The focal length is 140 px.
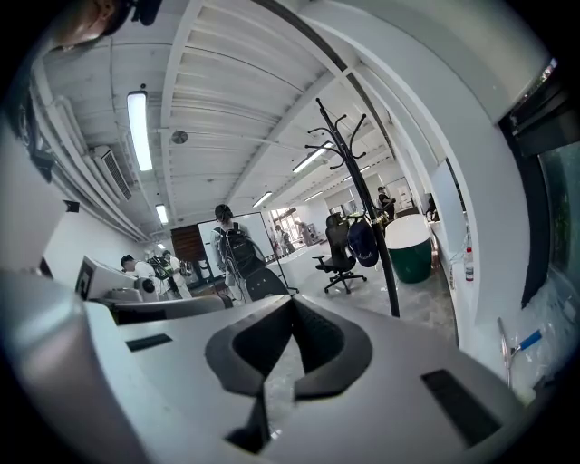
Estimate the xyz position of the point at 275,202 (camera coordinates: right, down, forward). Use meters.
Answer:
(-0.547, -0.951, 4.723)

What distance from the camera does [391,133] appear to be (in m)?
2.105

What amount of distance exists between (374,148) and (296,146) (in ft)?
9.626

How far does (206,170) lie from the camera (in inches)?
101.49

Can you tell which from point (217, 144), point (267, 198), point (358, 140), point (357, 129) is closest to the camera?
point (357, 129)

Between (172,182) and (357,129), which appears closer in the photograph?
(357,129)

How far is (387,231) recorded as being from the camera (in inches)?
79.17

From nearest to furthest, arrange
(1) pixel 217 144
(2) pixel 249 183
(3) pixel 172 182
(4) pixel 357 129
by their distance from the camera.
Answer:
(4) pixel 357 129
(1) pixel 217 144
(3) pixel 172 182
(2) pixel 249 183

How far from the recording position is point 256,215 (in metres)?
2.721

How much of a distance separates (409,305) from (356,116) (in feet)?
11.220

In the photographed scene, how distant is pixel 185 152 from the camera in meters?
1.842

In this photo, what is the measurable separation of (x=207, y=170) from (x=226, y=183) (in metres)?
0.830

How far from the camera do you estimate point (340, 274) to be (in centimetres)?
205.3

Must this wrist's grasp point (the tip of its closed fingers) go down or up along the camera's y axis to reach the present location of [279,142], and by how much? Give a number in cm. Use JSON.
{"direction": "up", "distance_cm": 168.1}

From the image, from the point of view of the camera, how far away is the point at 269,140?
2.177 metres

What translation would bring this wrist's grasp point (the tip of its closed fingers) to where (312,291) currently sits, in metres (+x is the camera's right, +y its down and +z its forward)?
(0.398, 1.069, 2.235)

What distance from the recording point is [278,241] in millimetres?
4539

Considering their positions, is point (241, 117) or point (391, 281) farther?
point (241, 117)

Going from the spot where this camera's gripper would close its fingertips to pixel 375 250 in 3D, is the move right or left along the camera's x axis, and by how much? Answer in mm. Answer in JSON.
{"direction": "right", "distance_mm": 474}

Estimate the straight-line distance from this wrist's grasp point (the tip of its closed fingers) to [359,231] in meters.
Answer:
0.656

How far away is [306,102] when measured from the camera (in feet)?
5.116

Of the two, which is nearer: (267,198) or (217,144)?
(217,144)

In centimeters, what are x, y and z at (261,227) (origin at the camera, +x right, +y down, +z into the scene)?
(-58.8, -3.4, 271.6)

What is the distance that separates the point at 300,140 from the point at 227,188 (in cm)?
242.4

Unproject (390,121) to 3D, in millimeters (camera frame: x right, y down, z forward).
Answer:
(2065, -2240, 2019)

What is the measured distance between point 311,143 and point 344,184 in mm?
2144

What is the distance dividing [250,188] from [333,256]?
3.440 m
